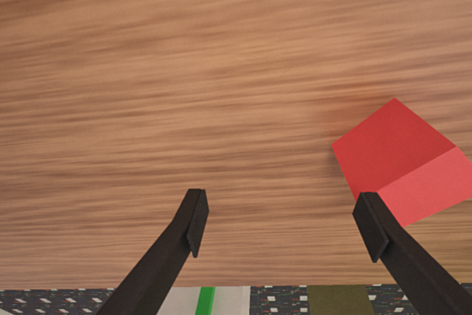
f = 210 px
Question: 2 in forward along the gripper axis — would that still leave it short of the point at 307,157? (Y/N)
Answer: Y

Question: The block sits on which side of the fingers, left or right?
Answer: Hmm, right.

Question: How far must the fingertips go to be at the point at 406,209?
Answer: It's 3.6 in.

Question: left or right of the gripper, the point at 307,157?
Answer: Right.

